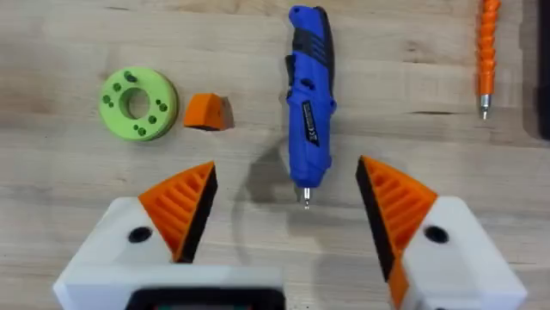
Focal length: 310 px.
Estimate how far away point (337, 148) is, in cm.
38.3
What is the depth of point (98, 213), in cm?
39.6
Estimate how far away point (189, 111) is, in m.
0.31
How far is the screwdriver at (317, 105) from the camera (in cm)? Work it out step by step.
Physical span ≈ 5.4 cm
Endpoints: (288, 106), (335, 105)
Apparent span = sqrt((335 - 288)^2 + (106 - 105)^2) = 47 px
Depth = focal length * physical span / apparent span = 310 * 5.4 / 47 = 35.6 cm
